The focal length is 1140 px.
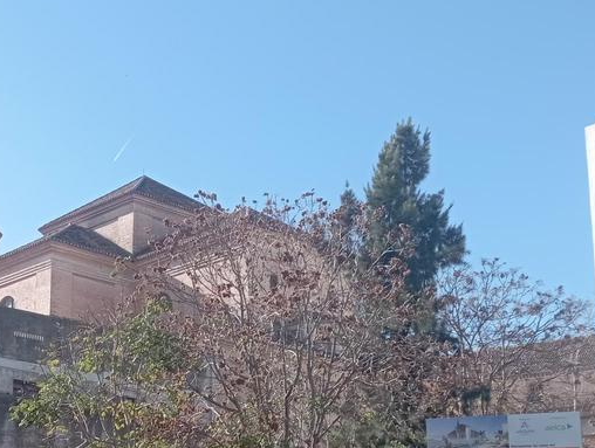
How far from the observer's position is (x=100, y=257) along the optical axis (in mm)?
52745

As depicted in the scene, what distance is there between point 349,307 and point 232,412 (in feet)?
12.9

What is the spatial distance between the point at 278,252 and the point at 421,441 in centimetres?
752

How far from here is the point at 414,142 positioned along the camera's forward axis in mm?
44723

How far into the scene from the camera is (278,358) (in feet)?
89.9

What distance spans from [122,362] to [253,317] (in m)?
3.32

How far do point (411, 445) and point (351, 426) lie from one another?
4111 mm

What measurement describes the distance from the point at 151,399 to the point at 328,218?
6.60m

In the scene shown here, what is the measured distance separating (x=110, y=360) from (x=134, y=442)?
231 cm

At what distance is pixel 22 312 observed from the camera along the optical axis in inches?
1600

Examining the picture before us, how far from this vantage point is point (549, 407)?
124 ft

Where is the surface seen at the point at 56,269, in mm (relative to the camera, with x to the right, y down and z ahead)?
(-10962, 2052, 51190)

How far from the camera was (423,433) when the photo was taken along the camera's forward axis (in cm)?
3239

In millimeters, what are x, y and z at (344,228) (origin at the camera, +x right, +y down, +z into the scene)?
(1213, 141, 29779)

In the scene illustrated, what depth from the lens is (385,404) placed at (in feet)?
98.0

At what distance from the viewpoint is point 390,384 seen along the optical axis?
2924 cm

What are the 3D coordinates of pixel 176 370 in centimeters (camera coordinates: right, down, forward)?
(-291, 351, 2702)

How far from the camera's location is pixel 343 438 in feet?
93.6
